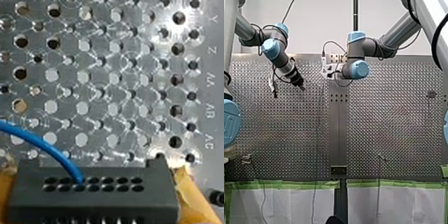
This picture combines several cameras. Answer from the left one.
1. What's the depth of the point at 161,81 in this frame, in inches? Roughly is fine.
approx. 12 inches
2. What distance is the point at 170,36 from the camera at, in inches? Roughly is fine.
approx. 12 inches
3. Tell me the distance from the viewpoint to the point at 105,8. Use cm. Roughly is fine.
approx. 30 centimeters
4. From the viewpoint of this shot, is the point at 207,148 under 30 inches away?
yes
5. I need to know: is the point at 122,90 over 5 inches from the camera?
yes
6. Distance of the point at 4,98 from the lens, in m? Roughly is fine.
approx. 0.28 meters
